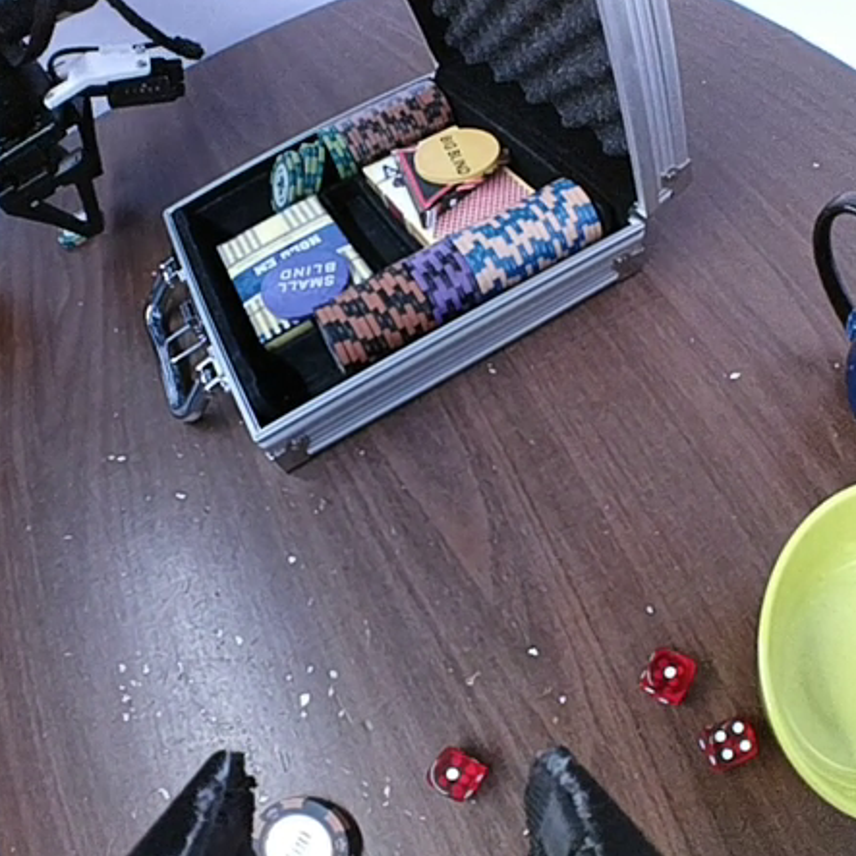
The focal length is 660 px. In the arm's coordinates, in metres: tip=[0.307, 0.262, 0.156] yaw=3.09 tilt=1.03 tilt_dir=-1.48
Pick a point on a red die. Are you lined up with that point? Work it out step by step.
Red die: pixel (456, 773)
Where the gripper would land, going straight down: (480, 801)
Offset right in the image ≈ -0.007 m
Offset up in the image ≈ 0.010 m
Image right, in the arm's axes = (cos(yaw), sin(yaw)) = (cos(3.09), sin(3.09)) = (-0.999, 0.052)
Image up, in the arm's axes = (-sin(yaw), cos(yaw)) = (-0.052, -0.999)
Move = offset right × image right + offset up × image up = -0.007 × (-0.999, 0.052) + 0.010 × (-0.052, -0.999) = (0.006, -0.010) m
Target = tip + move = (0.307, 0.262) + (0.006, -0.010) = (0.313, 0.252) m
Distance to move = √(0.006² + (-0.010)²) = 0.012 m
Lined up (within 0.02 m)? 0.012 < 0.02, so yes
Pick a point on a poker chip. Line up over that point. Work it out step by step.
Poker chip: pixel (306, 845)
Where the gripper would land, going straight down: (480, 801)
Offset right in the image ≈ -0.064 m
Offset up in the image ≈ -0.016 m
Image right, in the arm's axes = (cos(yaw), sin(yaw)) = (cos(3.09), sin(3.09)) = (-0.999, 0.052)
Image up, in the arm's axes = (-sin(yaw), cos(yaw)) = (-0.052, -0.999)
Move = offset right × image right + offset up × image up = -0.064 × (-0.999, 0.052) + (-0.016) × (-0.052, -0.999) = (0.065, 0.013) m
Target = tip + move = (0.307, 0.262) + (0.065, 0.013) = (0.372, 0.275) m
Distance to move = √(0.065² + 0.013²) = 0.066 m
Lined up already (within 0.02 m)? 0.066 ≥ 0.02, so no
